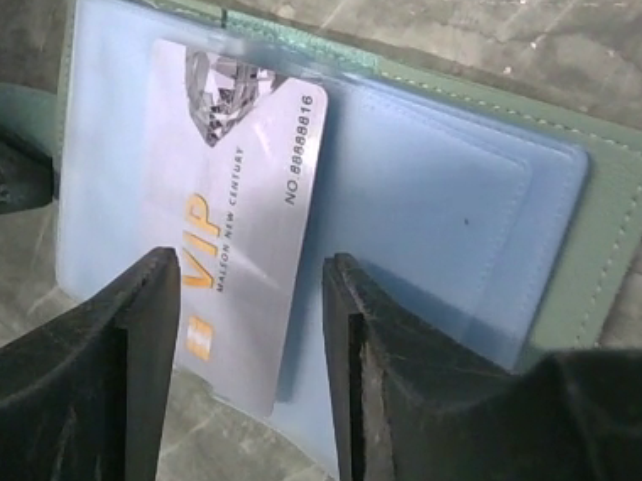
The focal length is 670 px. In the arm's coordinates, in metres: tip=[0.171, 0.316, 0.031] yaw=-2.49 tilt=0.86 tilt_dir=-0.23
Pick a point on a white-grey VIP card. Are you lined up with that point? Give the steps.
White-grey VIP card: at (235, 127)
Spot straight below the gripper: (284, 247)
Error right in the picture ≈ -0.014 m
Error up in the picture ≈ 0.027 m
Picture right, in the arm's axes = (cos(yaw), sin(yaw)) = (cos(-2.49), sin(-2.49)) = (-0.795, -0.606)
Picture up, in the arm's axes = (-sin(yaw), cos(yaw)) = (0.606, -0.795)
Move = error right * picture right + error up * picture up = -0.014 * (-0.795, -0.606) + 0.027 * (0.606, -0.795) = (0.027, -0.013) m
Target = tip + move = (0.171, 0.316) + (0.027, -0.013) = (0.198, 0.303) m
Distance to move = sqrt(0.027^2 + (-0.013)^2) = 0.030 m
Lined up (within 0.02 m)? 0.030 >= 0.02, so no
